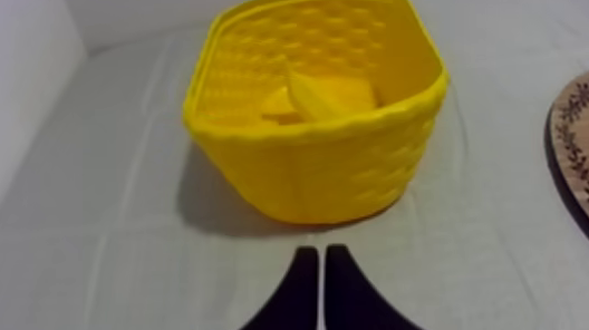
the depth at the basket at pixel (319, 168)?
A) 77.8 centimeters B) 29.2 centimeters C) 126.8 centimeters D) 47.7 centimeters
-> B
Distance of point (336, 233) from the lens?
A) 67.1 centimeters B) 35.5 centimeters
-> B
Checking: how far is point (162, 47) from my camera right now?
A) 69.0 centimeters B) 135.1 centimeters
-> A
